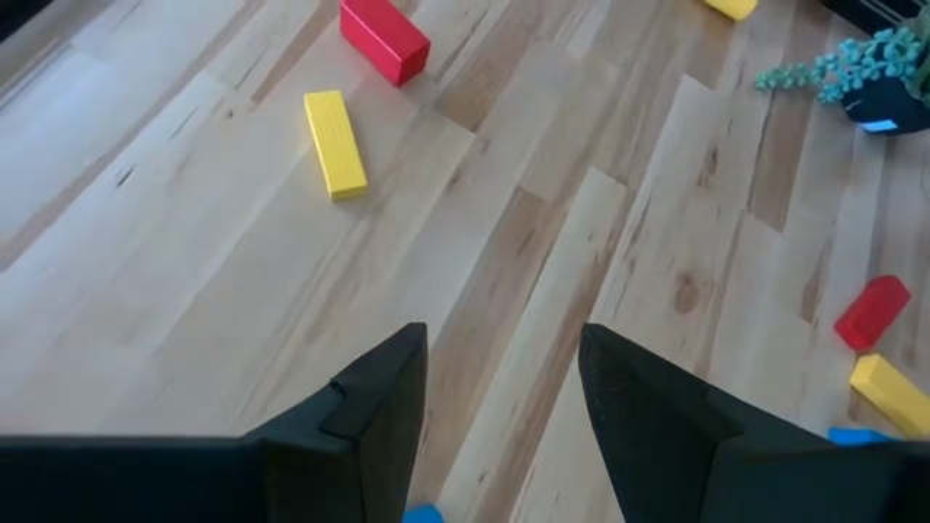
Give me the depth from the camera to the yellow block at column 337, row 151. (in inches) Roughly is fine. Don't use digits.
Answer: twelve inches
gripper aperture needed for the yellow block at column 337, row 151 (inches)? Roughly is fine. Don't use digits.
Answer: one inch
